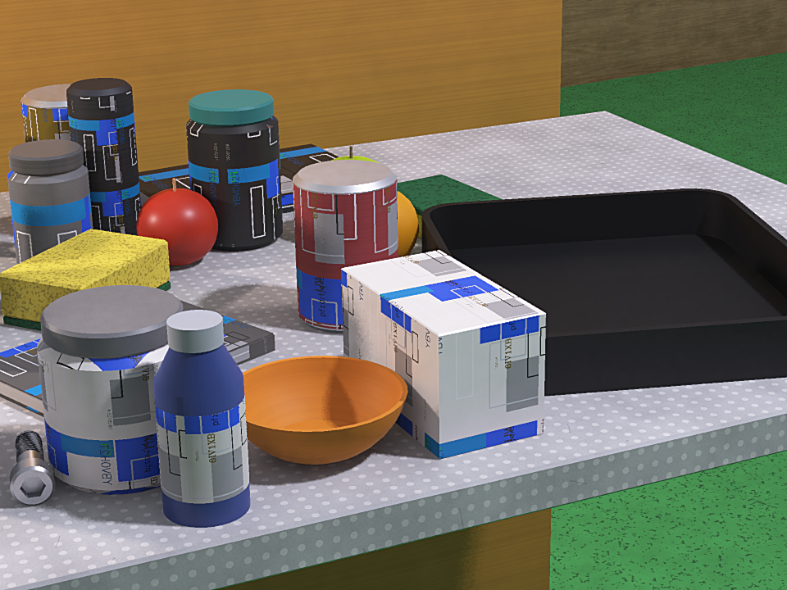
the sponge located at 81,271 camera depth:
1.136 m
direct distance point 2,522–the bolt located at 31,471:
0.032 m
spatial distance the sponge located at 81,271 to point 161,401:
0.319 m
